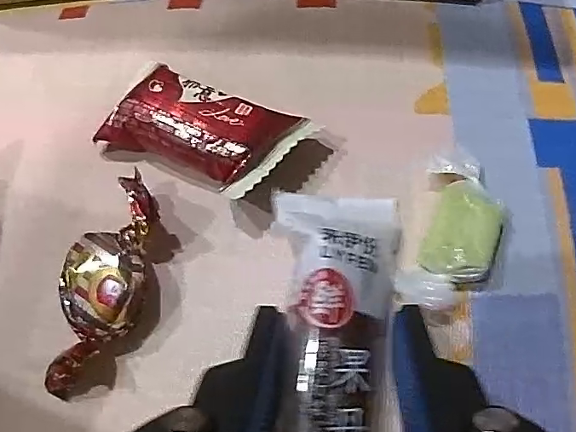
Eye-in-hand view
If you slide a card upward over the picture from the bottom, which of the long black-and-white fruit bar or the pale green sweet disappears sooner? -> the long black-and-white fruit bar
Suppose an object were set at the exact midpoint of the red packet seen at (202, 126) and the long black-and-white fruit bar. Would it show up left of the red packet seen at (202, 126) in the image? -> no
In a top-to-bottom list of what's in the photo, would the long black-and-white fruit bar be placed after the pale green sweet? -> yes
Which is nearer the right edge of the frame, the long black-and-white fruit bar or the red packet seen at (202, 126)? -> the long black-and-white fruit bar
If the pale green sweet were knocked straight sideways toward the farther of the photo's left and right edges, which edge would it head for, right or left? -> left
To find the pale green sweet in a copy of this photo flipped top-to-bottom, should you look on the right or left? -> right
